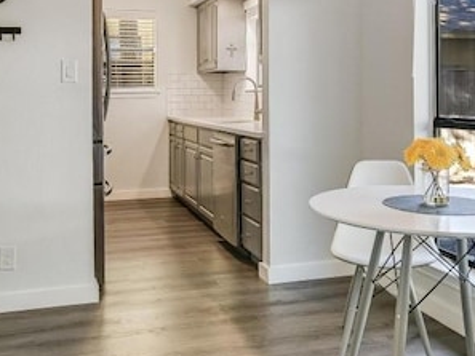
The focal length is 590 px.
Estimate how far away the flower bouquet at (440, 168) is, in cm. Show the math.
Opposite edges: (436, 136), (436, 208)
Physical size: about 26.2 cm
Size in the image = 208 - 136 = 72 px
Depth = focal length * physical size / size in the image = 590 * 26.2 / 72 = 214.7 cm
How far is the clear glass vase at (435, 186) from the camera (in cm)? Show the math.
Opposite edges: (436, 170), (436, 208)
Physical size: about 14.3 cm
Size in the image = 208 - 170 = 38 px
Depth = focal length * physical size / size in the image = 590 * 14.3 / 38 = 222.0 cm
